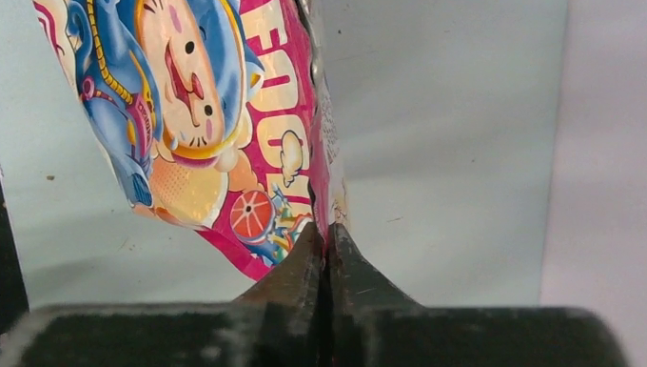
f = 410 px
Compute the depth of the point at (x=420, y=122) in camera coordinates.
It's 0.510 m away.

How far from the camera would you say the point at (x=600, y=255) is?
Estimated at 0.609 m.

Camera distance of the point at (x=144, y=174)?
It's about 0.217 m away.

